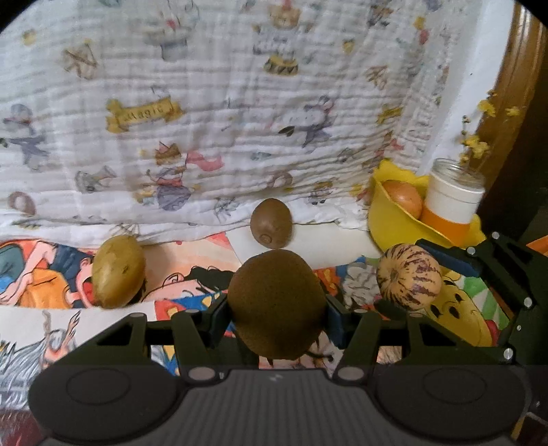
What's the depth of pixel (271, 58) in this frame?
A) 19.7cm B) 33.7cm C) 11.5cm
A) 19.7cm
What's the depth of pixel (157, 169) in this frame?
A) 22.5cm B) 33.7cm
A) 22.5cm
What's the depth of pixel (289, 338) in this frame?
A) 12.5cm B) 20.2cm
A) 12.5cm
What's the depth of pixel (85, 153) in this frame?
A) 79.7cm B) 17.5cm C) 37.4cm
B) 17.5cm
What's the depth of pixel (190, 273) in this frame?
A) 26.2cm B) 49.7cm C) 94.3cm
A) 26.2cm
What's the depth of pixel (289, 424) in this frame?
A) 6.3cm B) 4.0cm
B) 4.0cm
